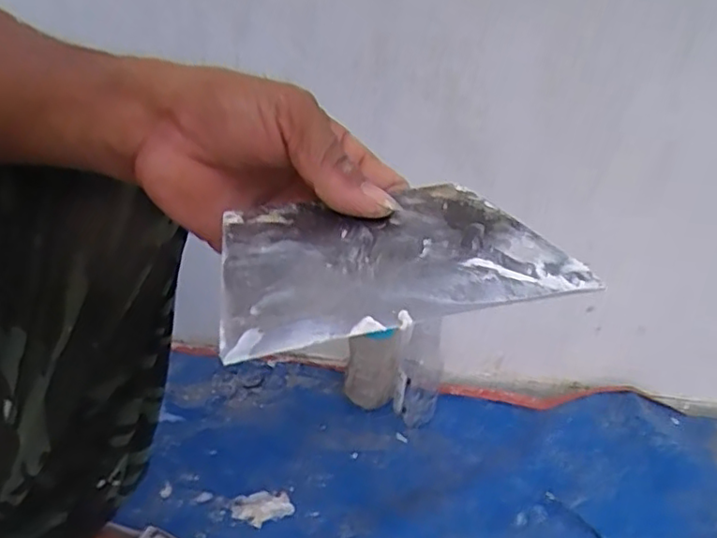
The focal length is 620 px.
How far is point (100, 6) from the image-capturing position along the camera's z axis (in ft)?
2.125

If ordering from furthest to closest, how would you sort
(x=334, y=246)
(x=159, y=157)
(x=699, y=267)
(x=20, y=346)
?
1. (x=699, y=267)
2. (x=20, y=346)
3. (x=159, y=157)
4. (x=334, y=246)

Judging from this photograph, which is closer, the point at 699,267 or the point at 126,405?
the point at 126,405

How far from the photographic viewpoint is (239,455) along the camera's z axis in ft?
2.600

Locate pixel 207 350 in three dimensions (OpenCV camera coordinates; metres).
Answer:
(-0.225, 0.121, 0.942)

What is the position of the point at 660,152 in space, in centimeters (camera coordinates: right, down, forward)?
(36.6, -14.1, 73.8)

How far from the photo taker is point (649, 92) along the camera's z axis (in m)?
0.605

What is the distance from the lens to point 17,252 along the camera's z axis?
382 millimetres

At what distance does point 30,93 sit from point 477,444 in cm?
66.7

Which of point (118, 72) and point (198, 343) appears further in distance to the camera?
point (198, 343)

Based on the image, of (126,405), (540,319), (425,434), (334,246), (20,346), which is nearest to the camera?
(334,246)

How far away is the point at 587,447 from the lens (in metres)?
0.814

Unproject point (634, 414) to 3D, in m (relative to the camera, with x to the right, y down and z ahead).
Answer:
(0.391, 0.206, 0.862)

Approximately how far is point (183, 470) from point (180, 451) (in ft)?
0.098

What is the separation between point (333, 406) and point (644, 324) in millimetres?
538

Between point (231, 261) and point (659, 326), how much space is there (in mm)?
991

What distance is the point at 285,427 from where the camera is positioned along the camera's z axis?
842mm

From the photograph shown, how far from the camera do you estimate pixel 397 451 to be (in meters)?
0.808

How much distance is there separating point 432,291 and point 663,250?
32.40 inches

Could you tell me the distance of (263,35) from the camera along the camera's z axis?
25.89 inches

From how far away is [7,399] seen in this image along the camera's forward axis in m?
0.393

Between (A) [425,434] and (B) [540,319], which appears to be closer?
(A) [425,434]

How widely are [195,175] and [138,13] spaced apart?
0.458m
